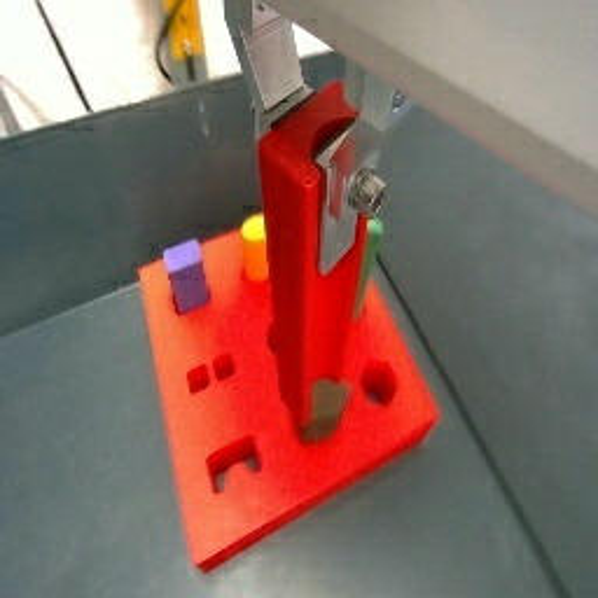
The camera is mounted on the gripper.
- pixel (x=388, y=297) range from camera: 17.5 in
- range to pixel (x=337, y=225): 5.6 in
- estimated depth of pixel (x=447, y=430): 14.8 in
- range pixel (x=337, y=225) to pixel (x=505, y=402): 12.0 in
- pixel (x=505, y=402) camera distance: 14.0 in
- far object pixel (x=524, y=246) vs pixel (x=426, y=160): Pixel (x=426, y=160)
